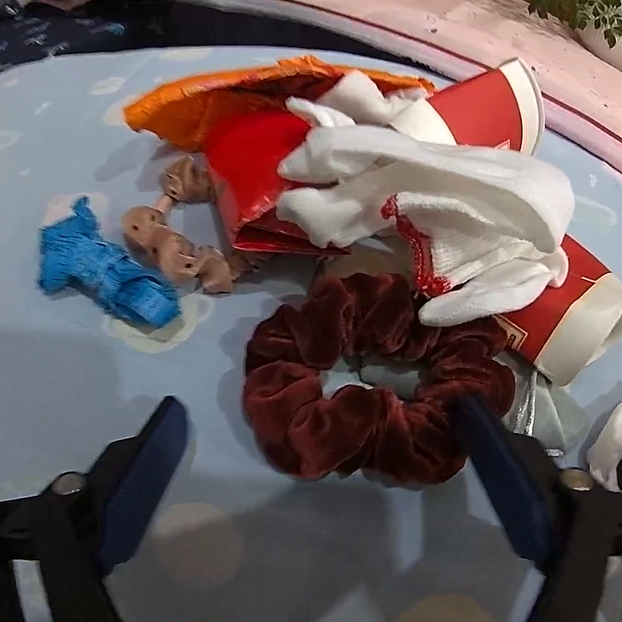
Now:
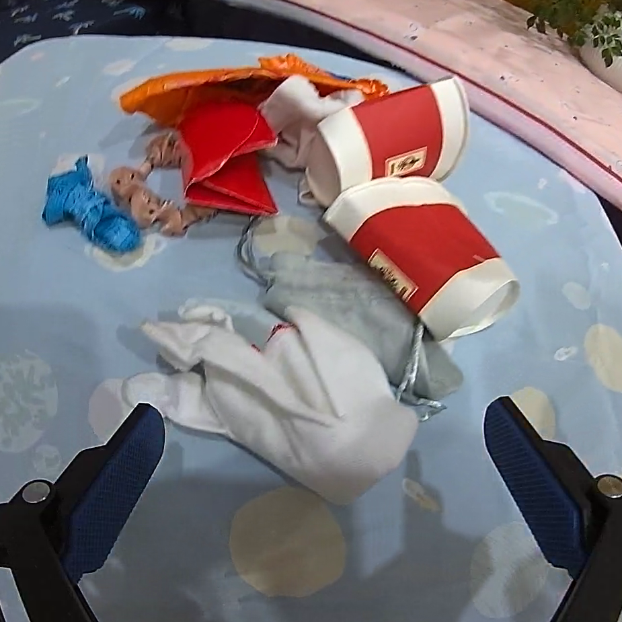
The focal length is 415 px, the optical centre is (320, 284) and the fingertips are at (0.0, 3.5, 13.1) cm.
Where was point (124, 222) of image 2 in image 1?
[156, 286]
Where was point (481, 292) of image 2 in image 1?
[603, 321]
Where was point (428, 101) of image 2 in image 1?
[503, 88]
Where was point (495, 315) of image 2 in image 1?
[607, 341]
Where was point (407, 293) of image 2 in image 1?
[517, 340]
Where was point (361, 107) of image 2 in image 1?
[435, 100]
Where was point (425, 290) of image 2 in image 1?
[538, 332]
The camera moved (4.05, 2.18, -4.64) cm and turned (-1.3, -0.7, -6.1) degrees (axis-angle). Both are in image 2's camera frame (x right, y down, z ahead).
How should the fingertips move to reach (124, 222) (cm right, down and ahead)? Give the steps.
In image 1: (156, 286)
Lens distortion: too large to triangulate
Estimated depth ~ 18.9 cm
Right of the camera ~ -9.8 cm
Down from the camera ~ -3.1 cm
Offset = (right, down, depth) - fingertips = (-9.8, -3.1, 18.9) - (0.0, 3.5, 13.1) = (-9.8, -6.6, 5.8) cm
Between the fingers? no
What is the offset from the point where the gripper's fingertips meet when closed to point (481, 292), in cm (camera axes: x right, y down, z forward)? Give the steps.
In image 1: (603, 321)
Lens distortion: too large to triangulate
Estimated depth ~ 17.3 cm
Right of the camera ~ 7.1 cm
Down from the camera ~ 0.3 cm
Offset = (right, down, depth) - fingertips = (7.1, 0.3, 17.3) - (0.0, 3.5, 13.1) = (7.1, -3.2, 4.2) cm
Between the fingers? no
